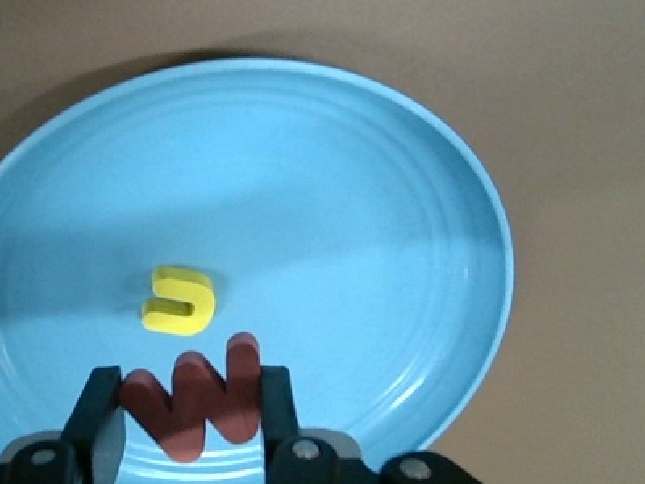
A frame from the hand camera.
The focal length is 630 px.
Input: Which image direction, right or left, takes a centred tool toward the yellow letter?
Output: left
Input: If the goal is to get the yellow letter farther from the photo's vertical midline, should I tap its right or left side?
Output: right
